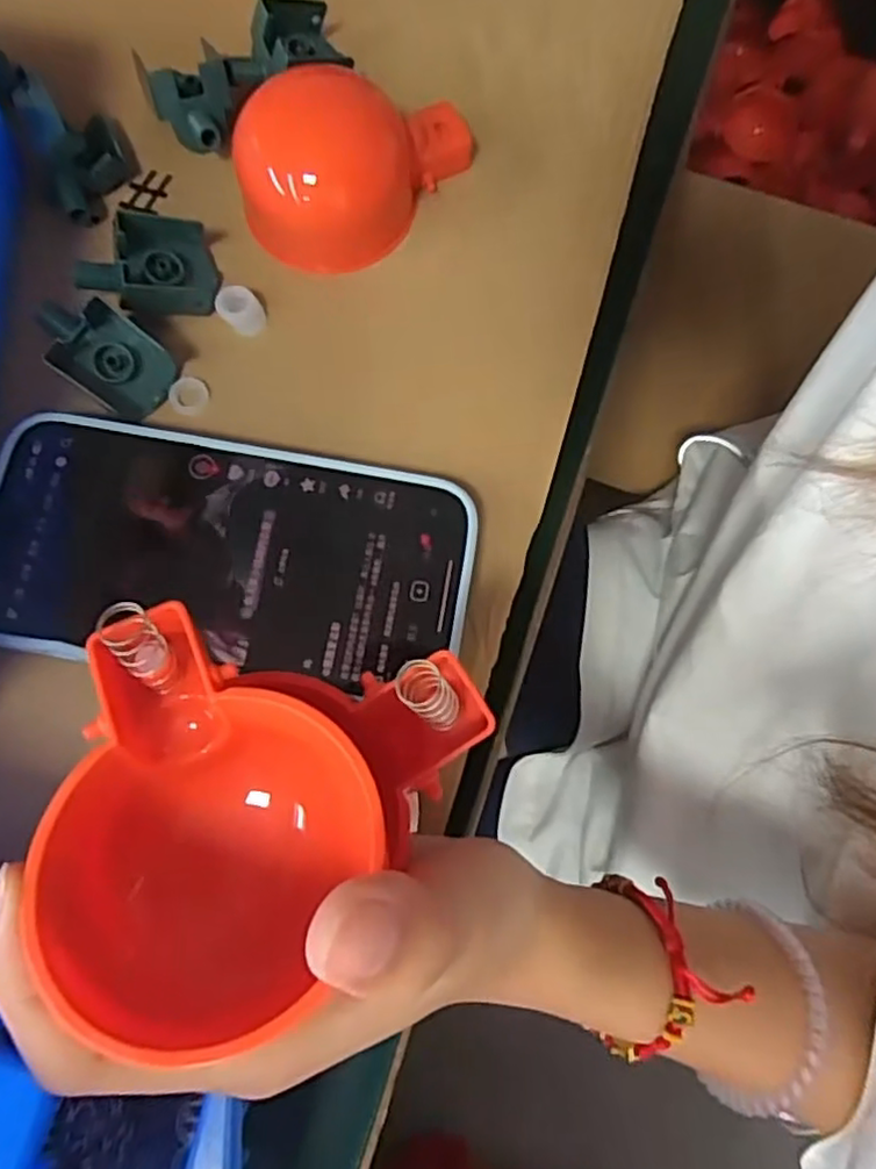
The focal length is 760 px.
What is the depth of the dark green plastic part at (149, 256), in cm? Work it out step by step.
Edge pixels: (75, 275), (223, 276)
Real size ≈ 5.0 cm
Size in the image = sqrt((223 - 75)^2 + (276 - 275)^2) = 148 px
Distance from the camera = focal length * real size / size in the image = 760 * 5.0 / 148 = 25.7 cm
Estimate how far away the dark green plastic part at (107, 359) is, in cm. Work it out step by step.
Edge pixels: (41, 308), (167, 398)
Real size ≈ 5.1 cm
Size in the image = sqrt((167 - 41)^2 + (398 - 308)^2) = 155 px
Distance from the camera = focal length * real size / size in the image = 760 * 5.1 / 155 = 25.0 cm
